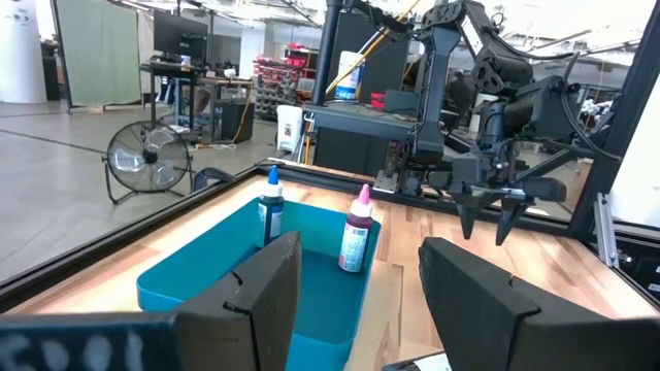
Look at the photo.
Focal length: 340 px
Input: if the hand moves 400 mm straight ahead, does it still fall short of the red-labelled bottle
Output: No.
